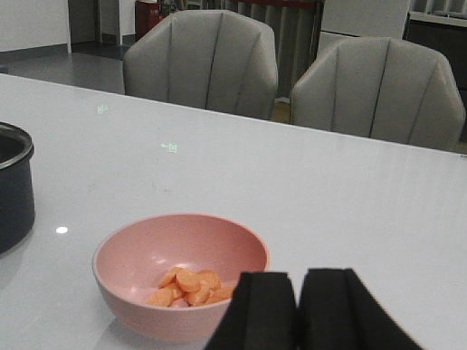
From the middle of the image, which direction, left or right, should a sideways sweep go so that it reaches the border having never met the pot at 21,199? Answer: right
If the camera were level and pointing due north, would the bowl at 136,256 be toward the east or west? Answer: west
